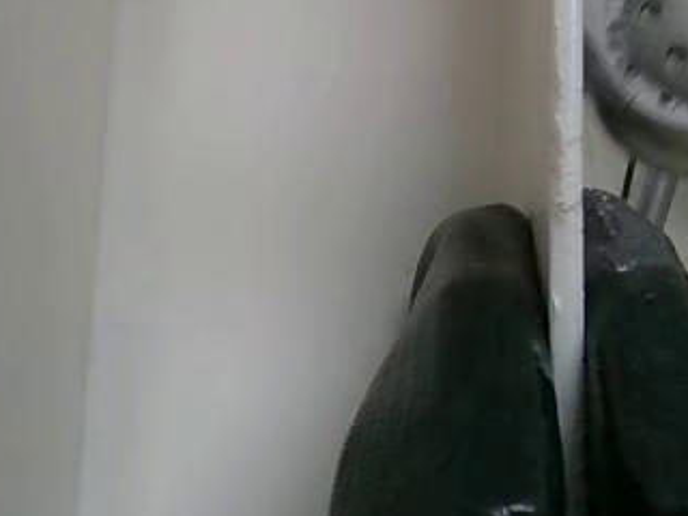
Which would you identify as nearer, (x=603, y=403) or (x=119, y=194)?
(x=603, y=403)

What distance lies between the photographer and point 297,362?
131 millimetres

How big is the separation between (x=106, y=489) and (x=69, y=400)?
0.014 meters

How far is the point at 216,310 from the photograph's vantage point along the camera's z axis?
5.27 inches

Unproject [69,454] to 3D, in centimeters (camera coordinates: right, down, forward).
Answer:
(-3.8, 2.7, 13.1)

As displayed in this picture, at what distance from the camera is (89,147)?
0.138 metres

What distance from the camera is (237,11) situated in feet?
0.472

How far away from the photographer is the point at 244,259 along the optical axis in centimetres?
13.5

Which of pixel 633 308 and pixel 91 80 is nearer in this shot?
pixel 633 308

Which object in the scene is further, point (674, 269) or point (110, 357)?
point (110, 357)

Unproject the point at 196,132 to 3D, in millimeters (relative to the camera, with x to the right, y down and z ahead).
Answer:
(-23, -20, 140)

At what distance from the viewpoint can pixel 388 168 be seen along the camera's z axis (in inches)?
5.24

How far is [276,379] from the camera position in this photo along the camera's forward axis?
0.131 metres

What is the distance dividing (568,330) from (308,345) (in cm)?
6.6

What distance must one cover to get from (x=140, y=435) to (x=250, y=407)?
1.6 cm

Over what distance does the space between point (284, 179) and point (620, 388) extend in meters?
0.082

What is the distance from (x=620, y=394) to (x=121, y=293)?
0.092 m

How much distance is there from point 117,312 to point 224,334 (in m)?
0.017

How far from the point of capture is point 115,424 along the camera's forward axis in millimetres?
134

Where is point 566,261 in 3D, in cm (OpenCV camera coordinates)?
(1.8, 0.0, 7.0)

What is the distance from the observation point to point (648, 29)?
19.0 centimetres
